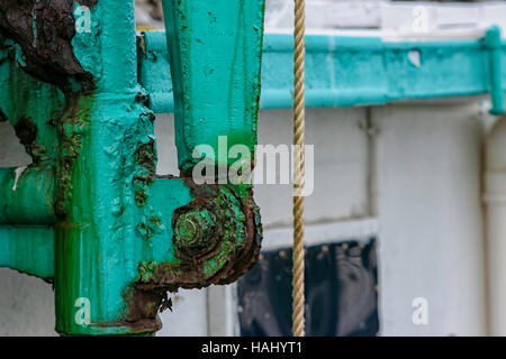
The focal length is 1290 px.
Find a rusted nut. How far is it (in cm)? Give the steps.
Location: (195, 230)
Endpoints: (180, 250), (208, 211)
Size in pixels = sqrt((208 - 180)**2 + (250 - 211)**2) = 48 px
Real size ~ 4.3 cm
Depth = focal length * real size / size in pixels = 1290 * 4.3 / 48 = 115.6 cm
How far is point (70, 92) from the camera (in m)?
1.206
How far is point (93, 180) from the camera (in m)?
1.174
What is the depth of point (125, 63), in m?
1.203
